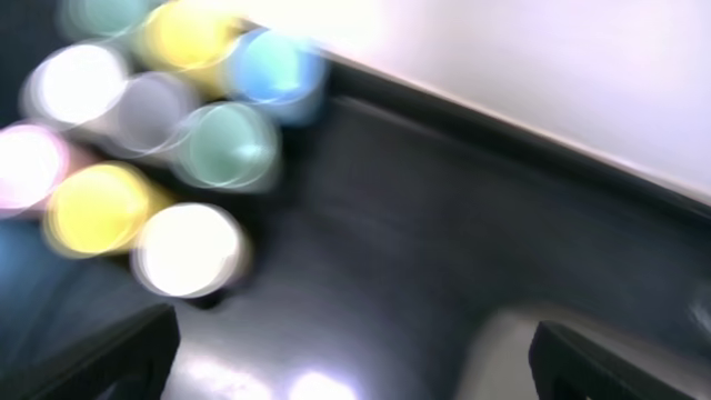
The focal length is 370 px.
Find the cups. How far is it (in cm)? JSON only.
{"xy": [190, 247], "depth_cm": 31.7}
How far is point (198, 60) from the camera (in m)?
0.357
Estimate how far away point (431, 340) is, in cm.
37.3
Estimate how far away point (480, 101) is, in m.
0.370
